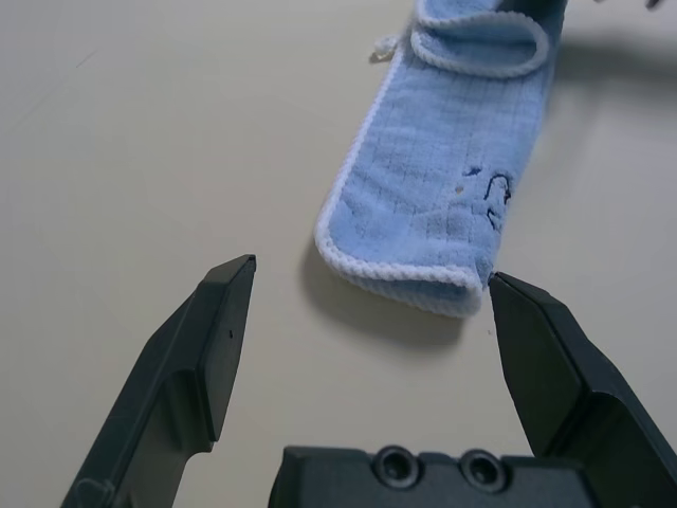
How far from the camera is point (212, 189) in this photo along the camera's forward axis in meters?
0.283

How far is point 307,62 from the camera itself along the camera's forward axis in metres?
0.339

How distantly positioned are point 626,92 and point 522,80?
0.074 metres

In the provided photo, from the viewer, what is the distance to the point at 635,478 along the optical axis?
71mm

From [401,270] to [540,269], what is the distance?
3.43 inches

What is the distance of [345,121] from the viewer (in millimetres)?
307

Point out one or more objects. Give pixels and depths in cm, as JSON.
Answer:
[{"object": "dark embroidered motif", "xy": [492, 189], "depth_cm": 23.2}]

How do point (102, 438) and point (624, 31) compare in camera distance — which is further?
point (624, 31)

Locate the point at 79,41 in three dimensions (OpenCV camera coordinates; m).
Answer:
(-0.238, -0.199, 0.381)

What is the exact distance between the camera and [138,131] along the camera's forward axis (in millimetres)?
315

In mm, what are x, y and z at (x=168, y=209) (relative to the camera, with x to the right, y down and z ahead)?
(-113, -32, 277)

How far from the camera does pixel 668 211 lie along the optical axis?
9.44 inches

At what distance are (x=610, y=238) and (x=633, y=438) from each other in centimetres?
19.9

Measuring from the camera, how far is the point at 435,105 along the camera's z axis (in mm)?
289

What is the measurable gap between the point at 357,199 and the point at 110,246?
0.160 meters

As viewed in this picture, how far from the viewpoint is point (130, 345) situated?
231mm

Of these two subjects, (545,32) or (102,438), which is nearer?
(102,438)

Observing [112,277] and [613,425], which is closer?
[613,425]
